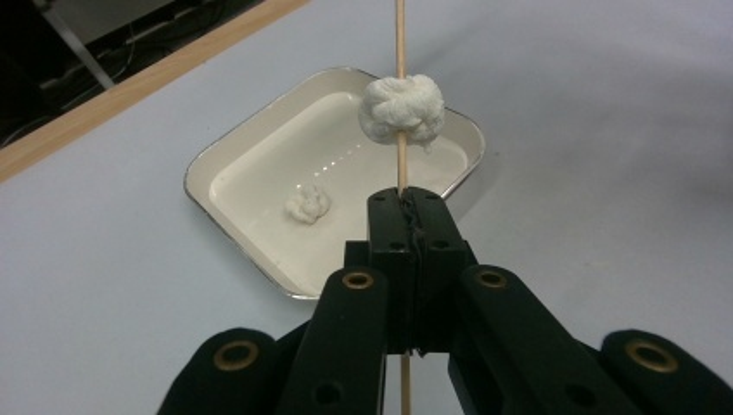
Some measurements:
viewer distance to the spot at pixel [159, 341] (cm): 19.5
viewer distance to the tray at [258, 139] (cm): 27.1
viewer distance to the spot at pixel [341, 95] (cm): 29.0
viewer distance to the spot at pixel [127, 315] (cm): 20.7
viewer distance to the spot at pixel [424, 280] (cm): 8.0
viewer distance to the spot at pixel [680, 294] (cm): 17.0
